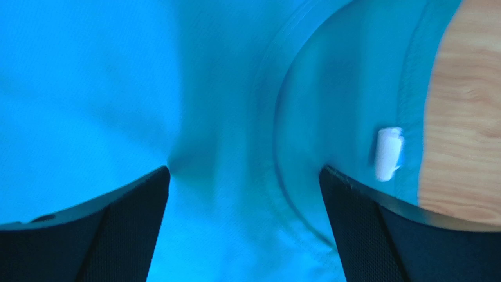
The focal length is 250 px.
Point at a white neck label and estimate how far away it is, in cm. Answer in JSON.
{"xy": [388, 153], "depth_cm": 14.2}
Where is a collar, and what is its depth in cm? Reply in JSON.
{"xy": [282, 117], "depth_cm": 14.1}
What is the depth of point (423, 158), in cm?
14.6
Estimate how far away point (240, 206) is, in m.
0.16
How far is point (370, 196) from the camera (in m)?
0.09
